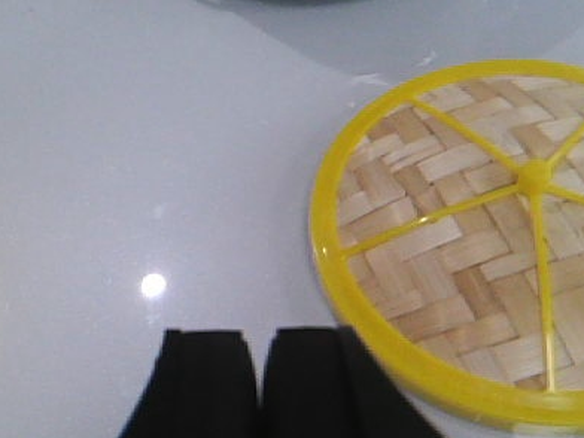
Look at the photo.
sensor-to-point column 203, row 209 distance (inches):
16.9
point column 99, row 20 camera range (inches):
21.0
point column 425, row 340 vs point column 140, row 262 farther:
point column 140, row 262
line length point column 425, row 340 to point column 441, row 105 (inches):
5.7
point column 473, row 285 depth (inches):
13.9
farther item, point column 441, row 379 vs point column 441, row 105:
point column 441, row 105
